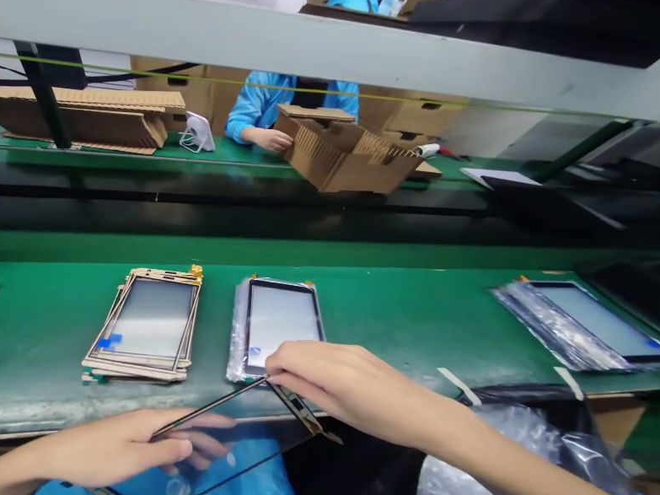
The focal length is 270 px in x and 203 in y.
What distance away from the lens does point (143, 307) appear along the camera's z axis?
0.344 m

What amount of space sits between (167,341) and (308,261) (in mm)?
453

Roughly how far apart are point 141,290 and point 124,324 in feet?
0.260

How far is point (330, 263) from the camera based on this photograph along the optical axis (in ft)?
2.473

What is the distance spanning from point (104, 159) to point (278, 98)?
0.822 m

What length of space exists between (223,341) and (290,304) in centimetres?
13.8

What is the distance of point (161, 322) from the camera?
339 mm

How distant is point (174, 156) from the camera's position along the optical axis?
0.884 metres

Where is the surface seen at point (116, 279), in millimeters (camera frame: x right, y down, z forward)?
(-372, 79, 391)

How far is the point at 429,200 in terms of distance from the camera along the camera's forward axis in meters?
1.501

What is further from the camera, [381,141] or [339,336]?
[381,141]

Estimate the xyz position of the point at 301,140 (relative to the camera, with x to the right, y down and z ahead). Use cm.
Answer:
(-10.0, -50.9, 102.5)

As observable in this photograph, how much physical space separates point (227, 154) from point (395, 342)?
3.315ft

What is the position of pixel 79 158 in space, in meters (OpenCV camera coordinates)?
(-0.838, -0.433, 0.708)

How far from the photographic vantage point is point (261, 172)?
1145 millimetres

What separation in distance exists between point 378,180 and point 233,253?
665mm

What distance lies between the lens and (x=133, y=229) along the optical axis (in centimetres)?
106.3

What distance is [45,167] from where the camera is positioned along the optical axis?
706 millimetres

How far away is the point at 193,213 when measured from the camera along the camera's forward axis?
1.138m
